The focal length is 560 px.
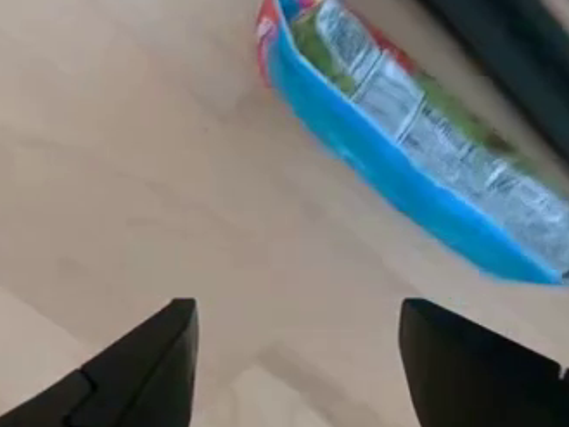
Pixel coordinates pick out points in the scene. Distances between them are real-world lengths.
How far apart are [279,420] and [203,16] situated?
0.549 feet

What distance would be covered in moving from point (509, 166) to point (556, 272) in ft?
0.12

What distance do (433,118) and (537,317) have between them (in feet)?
0.37

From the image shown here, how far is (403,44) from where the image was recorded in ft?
0.59

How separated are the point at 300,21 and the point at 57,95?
3.25 inches

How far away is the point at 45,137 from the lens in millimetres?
181

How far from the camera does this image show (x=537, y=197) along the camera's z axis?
175mm

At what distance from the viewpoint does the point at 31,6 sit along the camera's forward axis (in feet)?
0.54

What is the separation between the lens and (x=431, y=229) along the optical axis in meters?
0.18

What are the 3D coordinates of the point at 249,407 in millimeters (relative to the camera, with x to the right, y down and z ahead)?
(-15, 83, 236)

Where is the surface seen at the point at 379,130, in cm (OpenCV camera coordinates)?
(2.6, -2.3, 15.6)

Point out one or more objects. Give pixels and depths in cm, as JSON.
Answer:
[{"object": "lone blue bar", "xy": [426, 135], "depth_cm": 16.4}]

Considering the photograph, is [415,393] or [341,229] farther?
[341,229]

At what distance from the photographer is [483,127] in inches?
6.87

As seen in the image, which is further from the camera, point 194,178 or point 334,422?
point 334,422

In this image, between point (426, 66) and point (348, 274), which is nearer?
point (426, 66)

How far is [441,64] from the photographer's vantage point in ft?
0.61

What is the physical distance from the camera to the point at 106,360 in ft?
0.24
